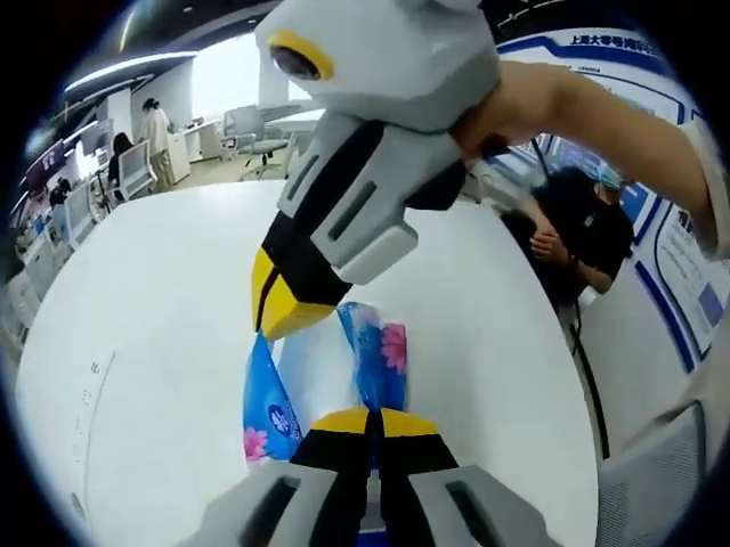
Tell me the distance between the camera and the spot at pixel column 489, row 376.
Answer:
about 20.4 centimetres
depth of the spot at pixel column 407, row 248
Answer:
about 8.9 centimetres
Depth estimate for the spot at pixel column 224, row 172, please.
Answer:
about 238.1 centimetres
